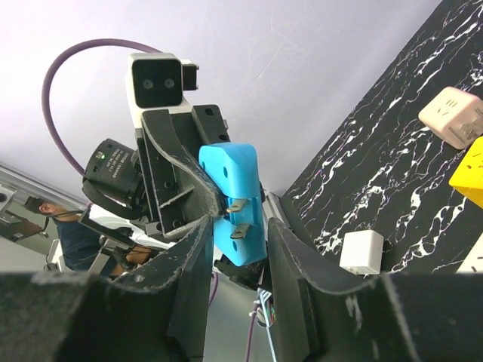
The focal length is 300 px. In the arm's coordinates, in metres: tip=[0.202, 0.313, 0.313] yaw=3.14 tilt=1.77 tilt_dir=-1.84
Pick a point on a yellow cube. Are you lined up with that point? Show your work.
Yellow cube: pixel (466, 179)
Spot straight below the gripper: (240, 222)
Offset right in the image ≈ 0.094 m
Offset up in the image ≈ 0.127 m
Image right, in the arm's axes = (cos(yaw), sin(yaw)) = (cos(3.14), sin(3.14)) = (-1.000, 0.002)
Image up, in the arm's axes = (-sin(yaw), cos(yaw)) = (-0.002, -1.000)
Move = offset right * image right + offset up * image up = 0.094 * (-1.000, 0.002) + 0.127 * (-0.002, -1.000) = (-0.094, -0.127) m
Target = tip + move = (0.202, 0.313) + (-0.094, -0.127) = (0.108, 0.186) m
Distance to move = sqrt((-0.094)^2 + (-0.127)^2) = 0.158 m
Lined up (within 0.02 m)? 0.158 >= 0.02, so no
